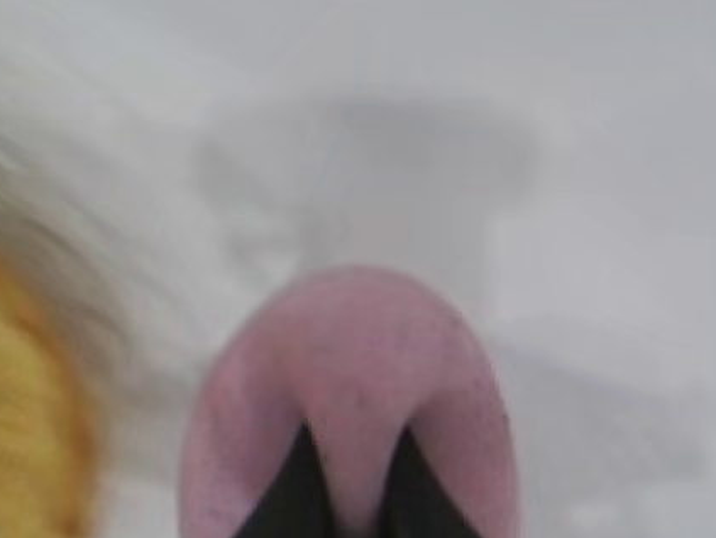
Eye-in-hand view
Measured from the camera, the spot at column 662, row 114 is 216 millimeters away.
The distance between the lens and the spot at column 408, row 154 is 219 millimeters.
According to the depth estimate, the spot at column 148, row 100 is 221 millimeters from the camera.
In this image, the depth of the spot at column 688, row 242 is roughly 219 millimeters.
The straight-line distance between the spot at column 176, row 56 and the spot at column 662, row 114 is 122 millimeters.
